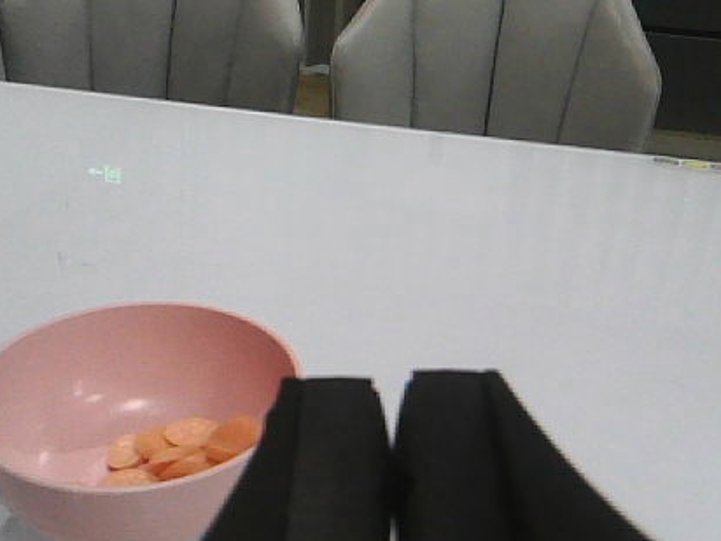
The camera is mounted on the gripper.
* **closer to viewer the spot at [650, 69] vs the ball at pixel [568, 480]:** Ball not found.
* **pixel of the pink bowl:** [114, 417]
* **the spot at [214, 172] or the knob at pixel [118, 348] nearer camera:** No knob in view.
